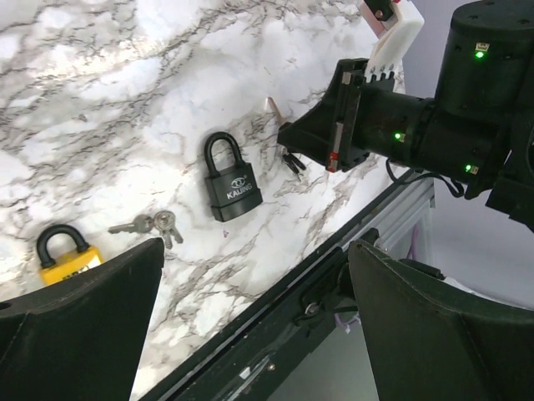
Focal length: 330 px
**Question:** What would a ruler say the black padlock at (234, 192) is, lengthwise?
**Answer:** 8.8 cm.

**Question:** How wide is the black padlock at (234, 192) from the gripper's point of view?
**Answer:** 5.3 cm.

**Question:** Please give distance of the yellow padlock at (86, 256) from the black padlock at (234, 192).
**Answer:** 14.7 cm.

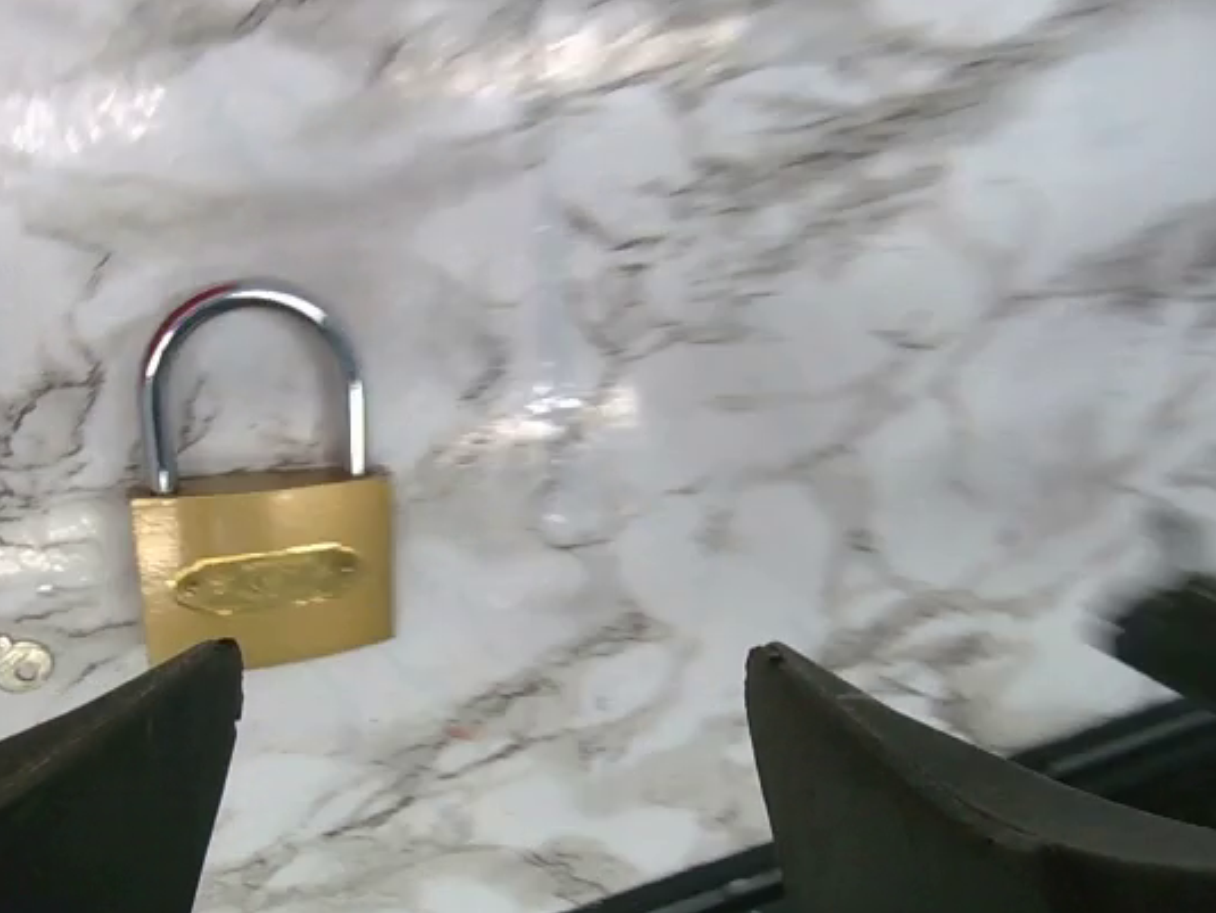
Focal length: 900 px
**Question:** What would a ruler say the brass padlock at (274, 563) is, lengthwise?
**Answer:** 10.0 cm.

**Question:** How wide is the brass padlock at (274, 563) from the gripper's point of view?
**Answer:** 5.8 cm.

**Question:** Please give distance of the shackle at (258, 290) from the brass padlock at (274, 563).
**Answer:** 6.9 cm.

